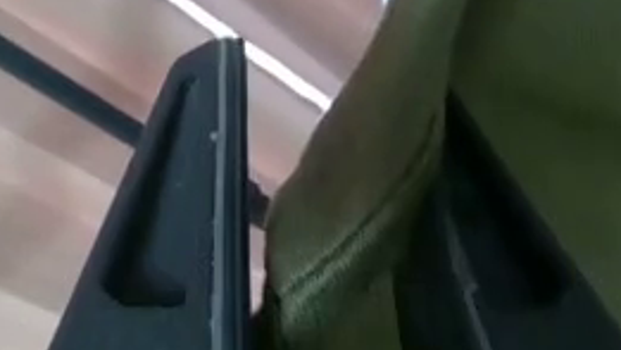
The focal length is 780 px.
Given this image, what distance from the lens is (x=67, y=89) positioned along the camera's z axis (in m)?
0.51

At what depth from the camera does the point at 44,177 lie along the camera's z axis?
848 mm

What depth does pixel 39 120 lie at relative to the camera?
2.679 ft

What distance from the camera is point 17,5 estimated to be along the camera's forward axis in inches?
29.78
